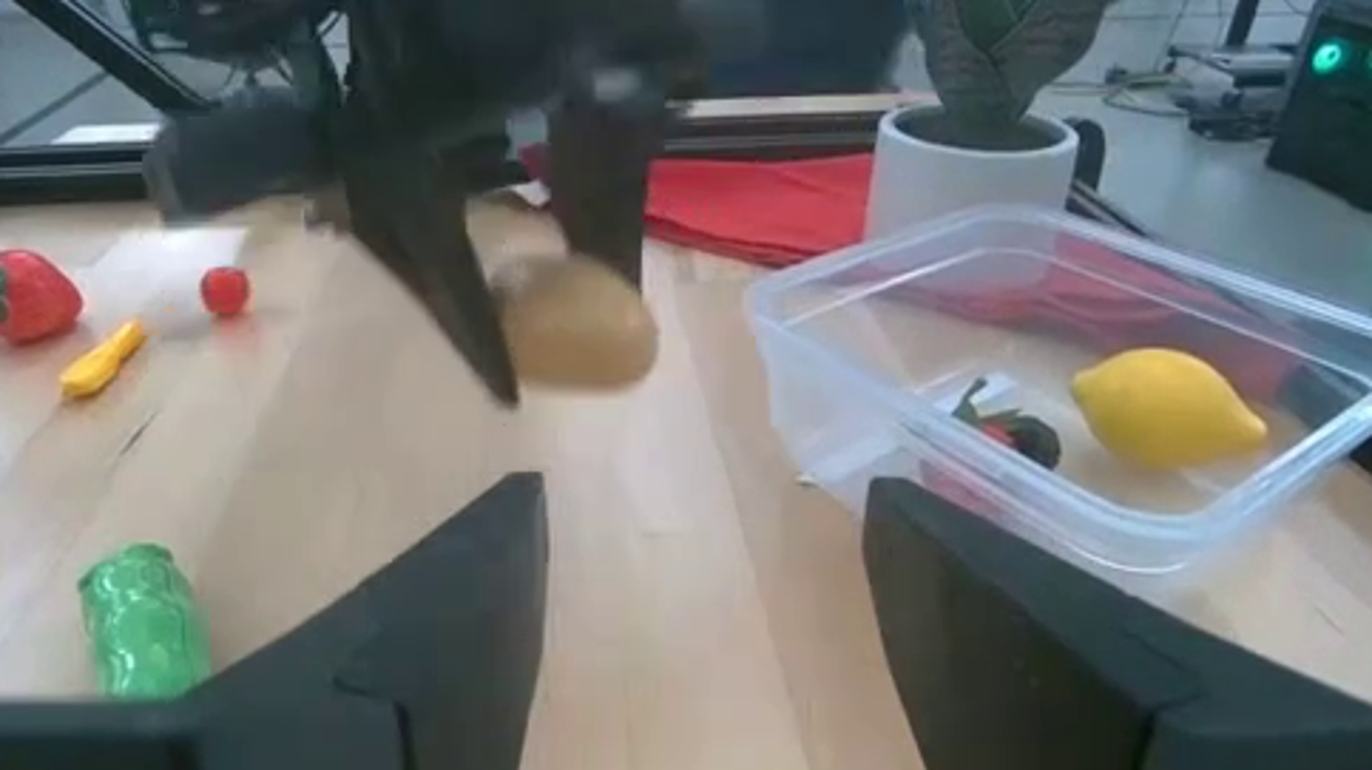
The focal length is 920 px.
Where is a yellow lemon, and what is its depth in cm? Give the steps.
Location: (1166, 407)
Edges: (1158, 348), (1178, 471)
Size in the image = sqrt((1178 - 1158)^2 + (471 - 348)^2) = 125 px
Actual size: about 4.6 cm
Depth = focal length * actual size / size in the image = 920 * 4.6 / 125 = 33.9 cm
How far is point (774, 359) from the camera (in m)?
0.319
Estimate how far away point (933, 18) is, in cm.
44.2
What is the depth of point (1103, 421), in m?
0.340
